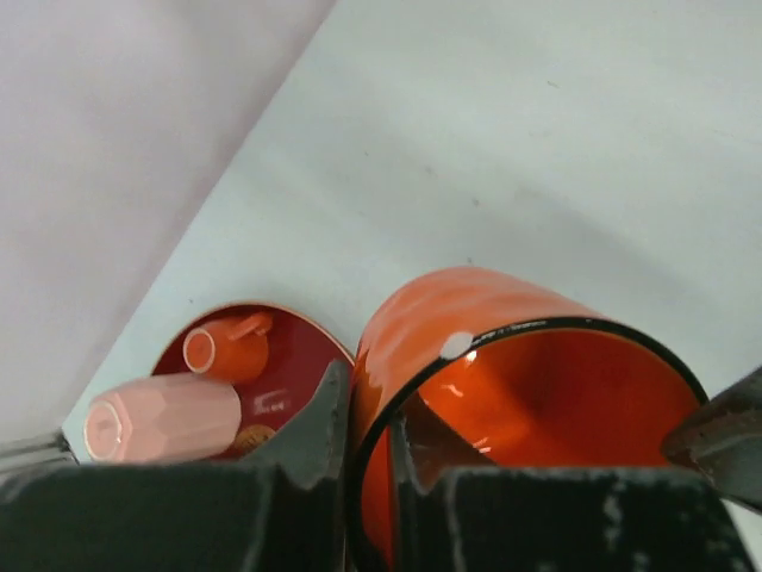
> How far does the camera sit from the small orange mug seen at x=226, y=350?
Approximately 417 mm.
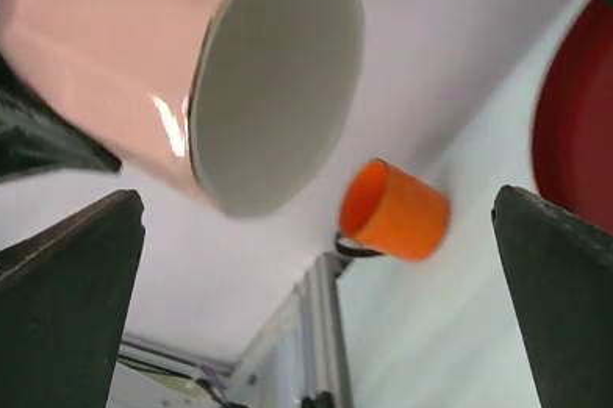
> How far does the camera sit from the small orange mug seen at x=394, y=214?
Approximately 612 mm.
